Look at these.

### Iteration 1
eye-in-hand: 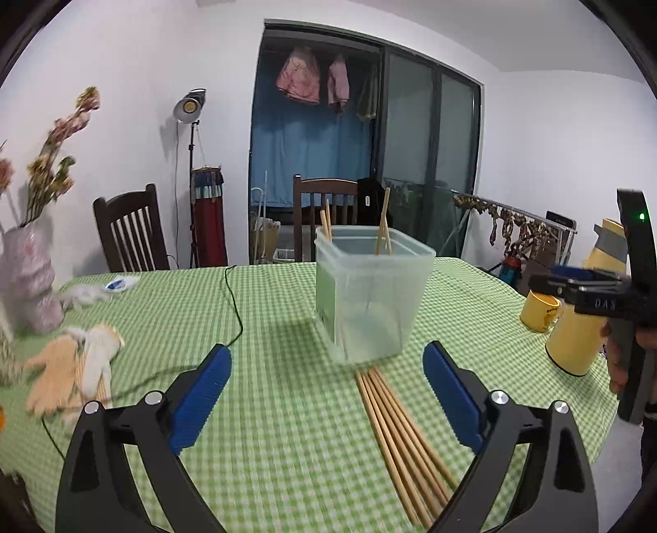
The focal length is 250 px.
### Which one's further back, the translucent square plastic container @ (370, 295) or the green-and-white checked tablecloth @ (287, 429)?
translucent square plastic container

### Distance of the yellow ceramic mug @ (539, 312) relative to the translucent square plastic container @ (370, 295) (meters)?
0.47

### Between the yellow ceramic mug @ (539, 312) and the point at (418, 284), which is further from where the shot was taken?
yellow ceramic mug @ (539, 312)

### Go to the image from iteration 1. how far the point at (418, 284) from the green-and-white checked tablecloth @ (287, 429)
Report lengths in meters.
0.25

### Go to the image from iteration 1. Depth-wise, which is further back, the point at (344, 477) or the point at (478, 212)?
point at (478, 212)


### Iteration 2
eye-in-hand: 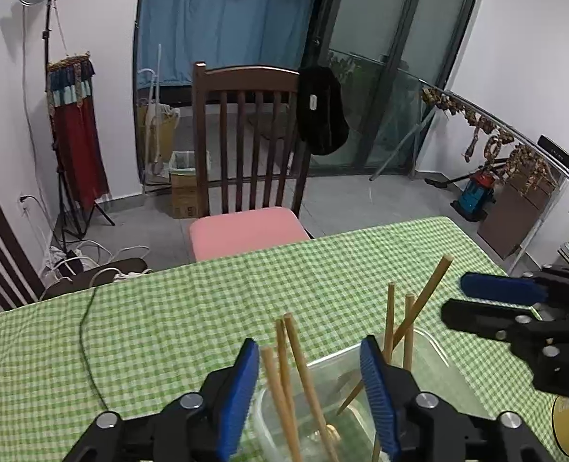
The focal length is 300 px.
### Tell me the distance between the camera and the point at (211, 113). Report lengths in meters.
2.72

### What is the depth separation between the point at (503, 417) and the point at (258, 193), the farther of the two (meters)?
1.97

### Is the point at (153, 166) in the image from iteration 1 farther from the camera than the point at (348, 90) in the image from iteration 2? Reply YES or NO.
NO


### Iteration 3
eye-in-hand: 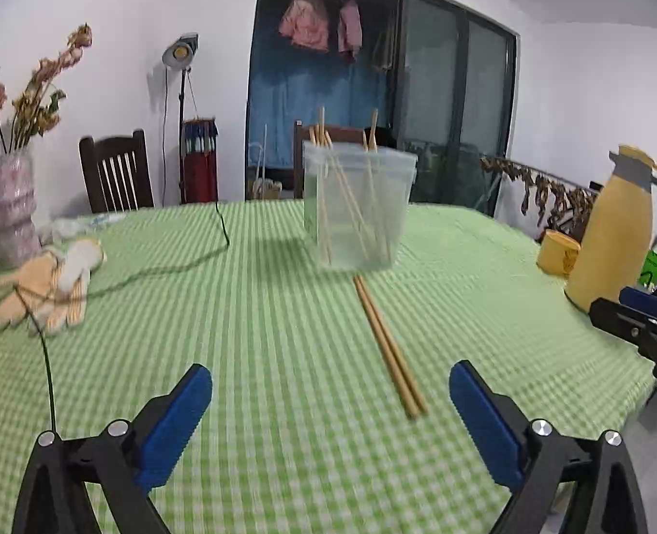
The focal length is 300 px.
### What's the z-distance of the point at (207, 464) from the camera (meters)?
0.16

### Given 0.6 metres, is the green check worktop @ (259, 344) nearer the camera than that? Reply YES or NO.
YES

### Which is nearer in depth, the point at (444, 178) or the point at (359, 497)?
point at (359, 497)

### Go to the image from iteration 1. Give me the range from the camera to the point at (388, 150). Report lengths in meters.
2.05


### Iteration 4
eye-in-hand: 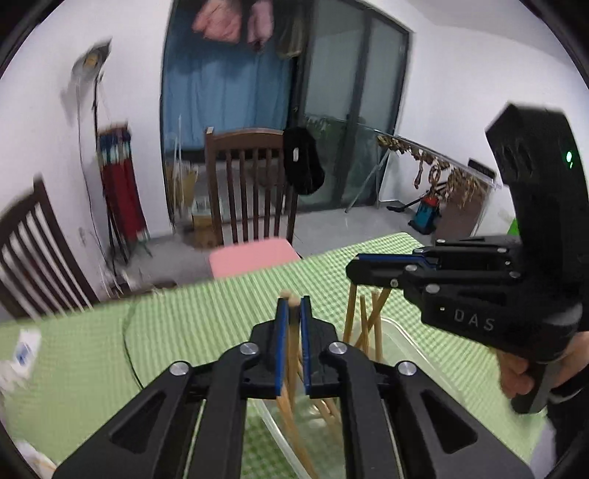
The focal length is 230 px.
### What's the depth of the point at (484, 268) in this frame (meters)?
0.12

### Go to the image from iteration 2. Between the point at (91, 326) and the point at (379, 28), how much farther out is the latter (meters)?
1.28

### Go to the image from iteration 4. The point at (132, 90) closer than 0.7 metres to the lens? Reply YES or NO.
NO


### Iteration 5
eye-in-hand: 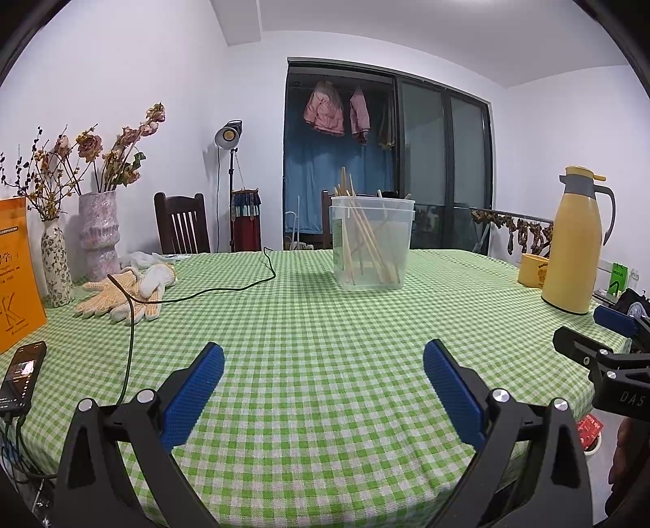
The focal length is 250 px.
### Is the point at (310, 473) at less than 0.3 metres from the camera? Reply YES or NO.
YES

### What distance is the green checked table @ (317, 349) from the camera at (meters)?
0.28

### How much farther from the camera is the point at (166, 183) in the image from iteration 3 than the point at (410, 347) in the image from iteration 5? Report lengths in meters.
1.35

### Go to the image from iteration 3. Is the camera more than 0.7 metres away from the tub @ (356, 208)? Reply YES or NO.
NO

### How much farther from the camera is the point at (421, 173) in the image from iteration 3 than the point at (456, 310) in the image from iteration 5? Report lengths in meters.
2.01

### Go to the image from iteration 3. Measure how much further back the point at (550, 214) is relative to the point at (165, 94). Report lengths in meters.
0.23

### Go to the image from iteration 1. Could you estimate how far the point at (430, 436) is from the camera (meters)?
0.25

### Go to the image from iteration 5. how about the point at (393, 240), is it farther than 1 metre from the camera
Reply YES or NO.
NO

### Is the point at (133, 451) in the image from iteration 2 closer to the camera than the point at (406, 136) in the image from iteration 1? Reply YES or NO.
YES

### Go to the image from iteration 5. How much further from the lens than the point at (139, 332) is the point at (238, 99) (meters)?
1.35

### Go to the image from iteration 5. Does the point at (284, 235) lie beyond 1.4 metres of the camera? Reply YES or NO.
YES

